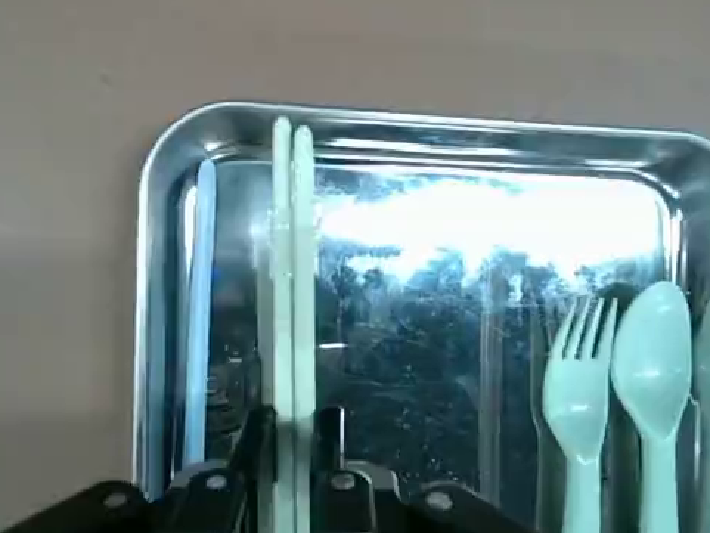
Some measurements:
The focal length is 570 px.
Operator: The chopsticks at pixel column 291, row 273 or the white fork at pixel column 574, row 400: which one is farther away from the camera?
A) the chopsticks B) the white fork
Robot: B
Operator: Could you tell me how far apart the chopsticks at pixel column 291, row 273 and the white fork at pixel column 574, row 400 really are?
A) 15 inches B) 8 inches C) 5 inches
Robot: C
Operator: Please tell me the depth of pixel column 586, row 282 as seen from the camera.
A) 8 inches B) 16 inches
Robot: A
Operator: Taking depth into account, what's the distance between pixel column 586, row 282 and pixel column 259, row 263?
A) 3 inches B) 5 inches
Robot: B
